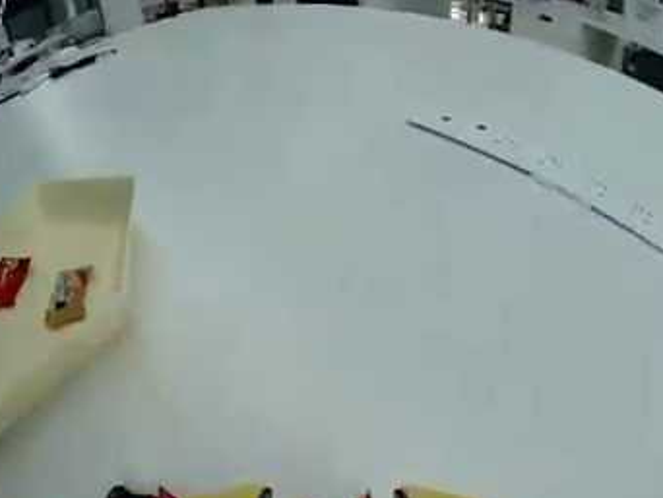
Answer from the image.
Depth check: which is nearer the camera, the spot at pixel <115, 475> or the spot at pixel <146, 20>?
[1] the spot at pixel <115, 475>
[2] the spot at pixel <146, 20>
1
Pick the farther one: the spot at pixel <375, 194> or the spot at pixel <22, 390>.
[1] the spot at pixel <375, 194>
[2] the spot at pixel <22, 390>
1
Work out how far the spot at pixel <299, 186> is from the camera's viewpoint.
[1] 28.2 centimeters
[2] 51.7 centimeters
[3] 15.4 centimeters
1
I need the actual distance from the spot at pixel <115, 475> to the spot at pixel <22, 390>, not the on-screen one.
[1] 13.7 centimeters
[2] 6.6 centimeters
2
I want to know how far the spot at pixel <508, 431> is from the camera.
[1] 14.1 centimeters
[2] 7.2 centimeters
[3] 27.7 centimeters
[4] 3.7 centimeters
1
